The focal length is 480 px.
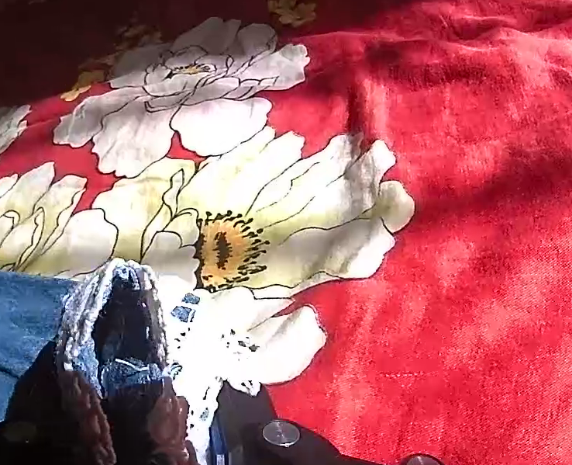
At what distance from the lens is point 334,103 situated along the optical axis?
23.4 centimetres

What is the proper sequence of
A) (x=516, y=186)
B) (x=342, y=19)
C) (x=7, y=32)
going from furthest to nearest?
1. (x=7, y=32)
2. (x=342, y=19)
3. (x=516, y=186)

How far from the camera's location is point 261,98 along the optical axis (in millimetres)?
253

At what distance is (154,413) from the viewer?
80 millimetres

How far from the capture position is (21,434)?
2.84 inches

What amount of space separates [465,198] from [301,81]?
12.6cm

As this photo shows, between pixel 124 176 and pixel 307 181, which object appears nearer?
pixel 307 181

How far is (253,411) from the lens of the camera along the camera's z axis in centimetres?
9.4

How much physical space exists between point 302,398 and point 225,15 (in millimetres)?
296

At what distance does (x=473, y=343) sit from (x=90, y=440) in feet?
0.347

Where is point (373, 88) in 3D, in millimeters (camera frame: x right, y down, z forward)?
(46, -70, 228)

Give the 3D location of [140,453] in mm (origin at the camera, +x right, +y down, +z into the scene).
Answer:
(-24, 40, 75)

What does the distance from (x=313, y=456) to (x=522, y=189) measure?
0.403 ft

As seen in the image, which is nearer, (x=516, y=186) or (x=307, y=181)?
(x=516, y=186)

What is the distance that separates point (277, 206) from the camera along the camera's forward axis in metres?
0.199

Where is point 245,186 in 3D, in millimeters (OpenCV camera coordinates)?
(-18, -20, 213)

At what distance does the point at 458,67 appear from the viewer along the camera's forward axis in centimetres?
20.5

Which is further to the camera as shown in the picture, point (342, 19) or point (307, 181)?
point (342, 19)

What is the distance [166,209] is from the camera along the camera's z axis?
8.49 inches

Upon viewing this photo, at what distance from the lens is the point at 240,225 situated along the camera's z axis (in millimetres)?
198

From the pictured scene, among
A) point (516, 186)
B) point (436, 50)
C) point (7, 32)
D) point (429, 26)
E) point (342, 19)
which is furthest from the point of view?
point (7, 32)

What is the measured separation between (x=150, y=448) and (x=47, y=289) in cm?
14.1

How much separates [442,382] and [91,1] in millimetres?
557
